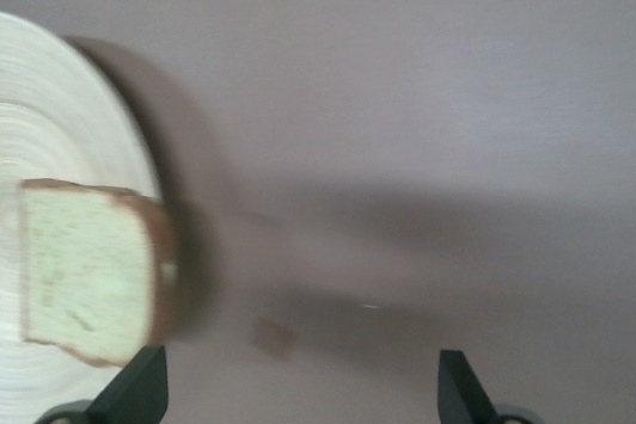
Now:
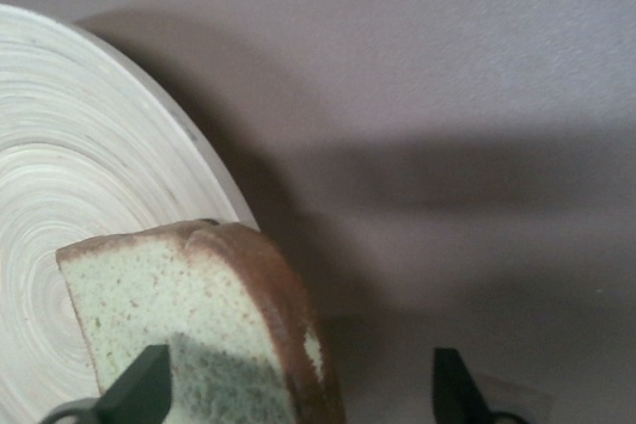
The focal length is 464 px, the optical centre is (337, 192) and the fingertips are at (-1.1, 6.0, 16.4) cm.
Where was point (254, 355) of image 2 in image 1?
[136, 267]
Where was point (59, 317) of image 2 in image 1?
[0, 224]
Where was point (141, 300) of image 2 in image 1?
[77, 224]
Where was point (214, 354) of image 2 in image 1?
[114, 263]
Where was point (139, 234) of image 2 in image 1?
[86, 187]
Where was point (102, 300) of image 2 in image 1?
[46, 219]
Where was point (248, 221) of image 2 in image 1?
[158, 198]
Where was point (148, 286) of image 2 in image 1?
[85, 217]
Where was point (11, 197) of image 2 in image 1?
out of view
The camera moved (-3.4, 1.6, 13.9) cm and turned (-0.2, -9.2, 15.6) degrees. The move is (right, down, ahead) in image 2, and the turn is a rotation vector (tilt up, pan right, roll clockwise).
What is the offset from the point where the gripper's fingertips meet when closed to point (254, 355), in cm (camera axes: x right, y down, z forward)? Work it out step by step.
In image 1: (136, 267)
Lens distortion: small
Corrected for the turn = (136, 267) rotated by (0.2, 9.2, -15.6) degrees = (244, 301)
Shift in y = 301 − 355 = -54 px
Pixels from centre = 301 − 192 = 109 px
Depth = (focal length × move down − pixels from centre × move ahead) / shift = (464 × 1.6 − 109 × 13.9) / (-54) = (742.4 − 1515.1) / (-54) = -772.7 / (-54) = 14.3 cm
Right of the camera = (x − centre x) × depth / focal length = (254 − 337) × 14.3 / 464 = -2.6 cm
Down from the camera = (y − centre y) × depth / focal length = (355 − 192) × 14.3 / 464 = 5.0 cm
Offset = (right, down, depth) − fingertips = (-2.6, 5.0, 14.3) − (-1.1, 6.0, 16.4) = (-1.5, -1.0, -2.1) cm
Between the fingers? maybe
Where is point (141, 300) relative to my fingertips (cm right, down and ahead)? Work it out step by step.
In image 1: (77, 224)
Lens distortion: too large to triangulate
Estimated depth ≈ 16.5 cm
Right of the camera = (x − centre x) × depth / focal length = (141 − 337) × 16.5 / 464 = -7.0 cm
Down from the camera = (y − centre y) × depth / focal length = (300 − 192) × 16.5 / 464 = 3.8 cm
Offset = (right, down, depth) − fingertips = (-7.0, 3.8, 16.5) − (-1.1, 6.0, 16.4) = (-5.9, -2.2, 0.1) cm
Between the fingers? no
